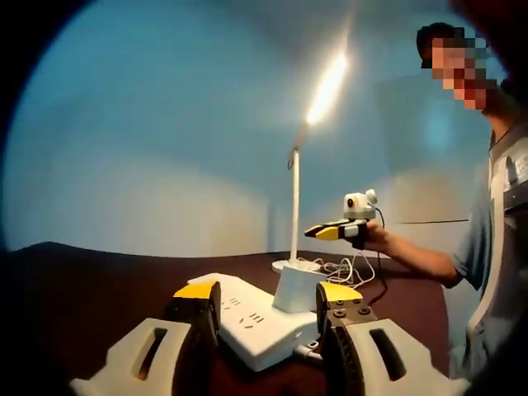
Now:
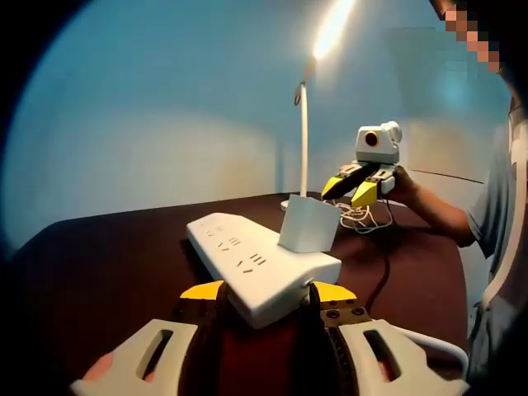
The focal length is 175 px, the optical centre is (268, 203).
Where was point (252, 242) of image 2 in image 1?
[251, 303]
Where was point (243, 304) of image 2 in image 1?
[245, 352]
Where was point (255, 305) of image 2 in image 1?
[255, 353]
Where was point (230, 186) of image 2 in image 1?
[224, 245]
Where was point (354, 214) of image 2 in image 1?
[340, 273]
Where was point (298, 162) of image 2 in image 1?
[289, 222]
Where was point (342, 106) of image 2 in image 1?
[332, 166]
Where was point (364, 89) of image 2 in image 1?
[352, 148]
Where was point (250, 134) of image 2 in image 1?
[244, 196]
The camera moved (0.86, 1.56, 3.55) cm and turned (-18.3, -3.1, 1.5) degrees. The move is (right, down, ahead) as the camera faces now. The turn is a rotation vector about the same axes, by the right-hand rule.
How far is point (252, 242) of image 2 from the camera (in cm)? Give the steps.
Same point in image 1: (251, 303)
Lens distortion: too large to triangulate
Depth ≈ 17.9 cm
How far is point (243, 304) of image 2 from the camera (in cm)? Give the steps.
Same point in image 1: (245, 352)
Lens distortion: too large to triangulate
Depth ≈ 10.7 cm
